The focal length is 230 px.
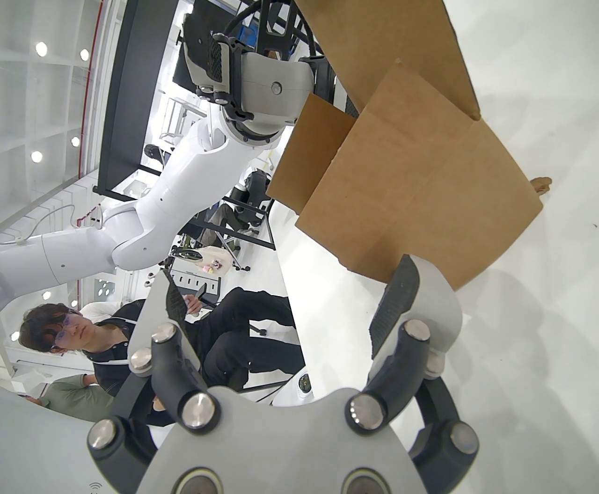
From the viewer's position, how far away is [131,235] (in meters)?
0.386

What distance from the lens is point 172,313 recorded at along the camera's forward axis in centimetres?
9.2

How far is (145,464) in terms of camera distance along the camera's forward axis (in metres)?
0.057

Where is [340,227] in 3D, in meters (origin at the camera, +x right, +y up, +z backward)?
(0.023, 0.010, -0.106)

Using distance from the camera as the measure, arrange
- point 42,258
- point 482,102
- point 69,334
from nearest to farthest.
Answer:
point 482,102 < point 42,258 < point 69,334

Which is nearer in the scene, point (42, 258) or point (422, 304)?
point (422, 304)

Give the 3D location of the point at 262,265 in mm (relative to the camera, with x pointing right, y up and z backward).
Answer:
(-256, -157, -2006)

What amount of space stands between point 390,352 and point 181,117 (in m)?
4.579

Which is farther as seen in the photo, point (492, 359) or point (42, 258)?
point (42, 258)

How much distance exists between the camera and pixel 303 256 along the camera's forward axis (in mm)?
330

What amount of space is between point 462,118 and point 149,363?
5.63 inches

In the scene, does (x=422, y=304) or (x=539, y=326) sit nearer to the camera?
(x=422, y=304)

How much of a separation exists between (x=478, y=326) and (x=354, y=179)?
0.113 m

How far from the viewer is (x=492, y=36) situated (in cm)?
15.6

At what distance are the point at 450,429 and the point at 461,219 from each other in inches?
3.51

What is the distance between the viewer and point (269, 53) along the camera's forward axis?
0.208 metres

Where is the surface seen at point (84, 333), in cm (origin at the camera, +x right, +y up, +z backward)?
(-71.5, -29.0, -77.1)

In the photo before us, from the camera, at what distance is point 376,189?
94 mm

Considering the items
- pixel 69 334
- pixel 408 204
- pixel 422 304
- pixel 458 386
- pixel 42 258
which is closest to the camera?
pixel 422 304

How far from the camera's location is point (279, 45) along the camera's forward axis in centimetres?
20.4

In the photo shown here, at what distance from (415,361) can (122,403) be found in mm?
89

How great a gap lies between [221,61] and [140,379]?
16.1cm

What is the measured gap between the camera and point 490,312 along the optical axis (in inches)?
4.80
